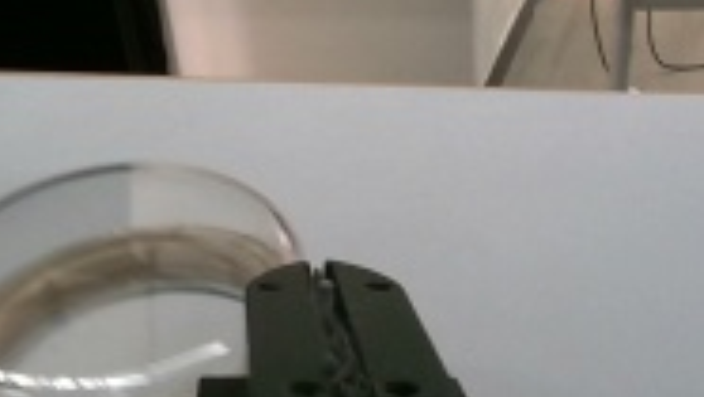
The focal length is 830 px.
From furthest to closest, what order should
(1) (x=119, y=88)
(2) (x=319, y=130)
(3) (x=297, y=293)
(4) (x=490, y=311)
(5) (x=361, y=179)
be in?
1. (1) (x=119, y=88)
2. (2) (x=319, y=130)
3. (5) (x=361, y=179)
4. (4) (x=490, y=311)
5. (3) (x=297, y=293)

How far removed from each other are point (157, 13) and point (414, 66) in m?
0.555

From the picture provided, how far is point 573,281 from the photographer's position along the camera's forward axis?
1.040 ft

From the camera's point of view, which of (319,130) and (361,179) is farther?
(319,130)

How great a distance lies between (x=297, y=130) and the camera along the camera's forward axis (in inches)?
18.07

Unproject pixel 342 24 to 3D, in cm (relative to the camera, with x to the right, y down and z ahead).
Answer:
(-2.7, -35.9, 177.5)

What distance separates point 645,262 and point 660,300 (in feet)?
0.080

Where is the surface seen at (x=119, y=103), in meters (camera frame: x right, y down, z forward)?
(-0.151, -0.061, 0.525)

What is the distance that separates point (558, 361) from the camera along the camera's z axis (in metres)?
0.280

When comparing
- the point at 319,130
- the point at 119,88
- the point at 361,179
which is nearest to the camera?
the point at 361,179

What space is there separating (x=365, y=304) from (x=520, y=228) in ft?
0.826

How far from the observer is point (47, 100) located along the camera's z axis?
0.543 metres

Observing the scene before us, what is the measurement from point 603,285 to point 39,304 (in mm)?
215

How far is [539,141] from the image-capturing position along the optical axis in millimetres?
418

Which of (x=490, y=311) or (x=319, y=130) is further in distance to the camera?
(x=319, y=130)

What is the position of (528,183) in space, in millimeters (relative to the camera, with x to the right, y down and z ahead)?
(77, -6, 383)

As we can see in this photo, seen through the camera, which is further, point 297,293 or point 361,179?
point 361,179

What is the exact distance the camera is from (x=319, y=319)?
0.105m

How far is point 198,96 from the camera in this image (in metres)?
0.520

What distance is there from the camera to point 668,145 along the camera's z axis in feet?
1.313

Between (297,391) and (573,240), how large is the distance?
27.2cm

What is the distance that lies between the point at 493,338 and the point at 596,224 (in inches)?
3.32

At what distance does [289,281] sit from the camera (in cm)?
12.3
